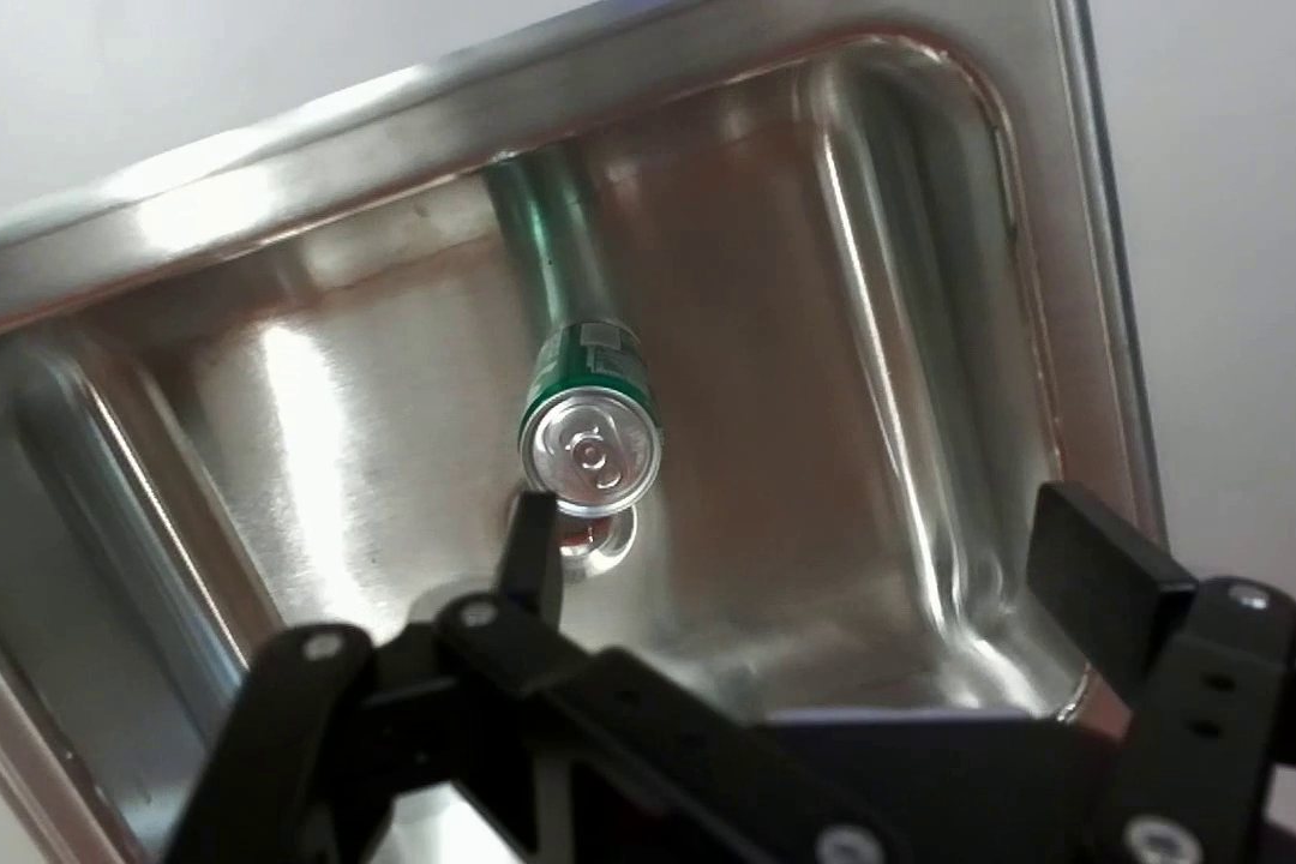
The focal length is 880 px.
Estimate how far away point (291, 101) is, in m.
0.28
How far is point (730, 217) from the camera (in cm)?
39.5
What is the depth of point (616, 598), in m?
0.46
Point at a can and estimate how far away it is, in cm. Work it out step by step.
Location: (588, 418)
Opposite edges: (519, 437), (653, 404)
Apparent size = sqrt((653 - 519)^2 + (437 - 404)^2) = 138 px
Real size: about 5.2 cm
Distance = focal length * real size / apparent size = 880 * 5.2 / 138 = 33.2 cm
